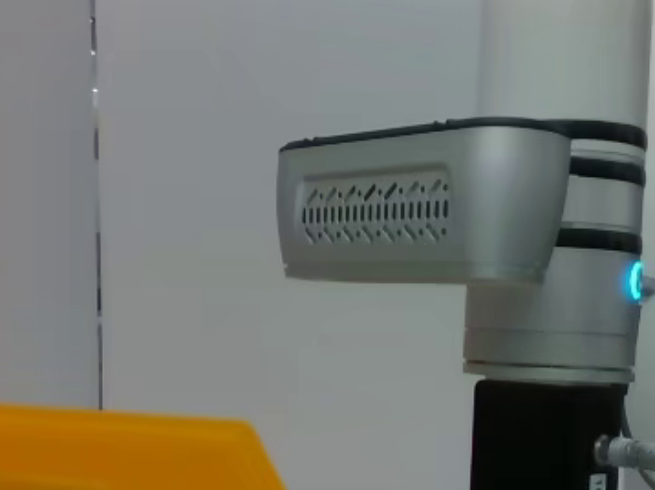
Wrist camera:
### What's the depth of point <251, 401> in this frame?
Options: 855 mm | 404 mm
855 mm

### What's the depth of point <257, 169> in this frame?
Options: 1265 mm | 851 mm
851 mm

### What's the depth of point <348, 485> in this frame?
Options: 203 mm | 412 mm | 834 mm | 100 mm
834 mm

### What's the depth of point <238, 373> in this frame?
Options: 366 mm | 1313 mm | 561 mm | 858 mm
858 mm

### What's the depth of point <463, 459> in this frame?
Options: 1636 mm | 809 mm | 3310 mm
809 mm

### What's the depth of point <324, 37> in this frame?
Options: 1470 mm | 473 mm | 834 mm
834 mm

